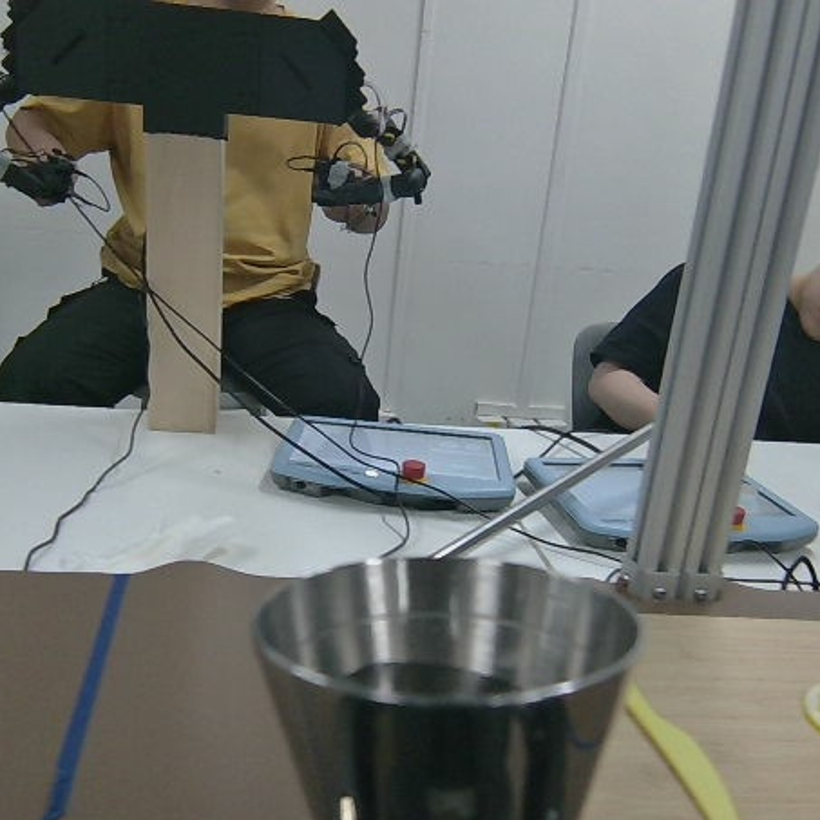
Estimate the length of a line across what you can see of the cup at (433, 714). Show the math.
Actual size ≈ 4.3 cm
Edges: (279, 714), (612, 714)
Size in the image = 612 - 279 = 333 px
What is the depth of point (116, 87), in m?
1.025
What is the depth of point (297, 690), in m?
0.109
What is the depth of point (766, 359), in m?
0.560
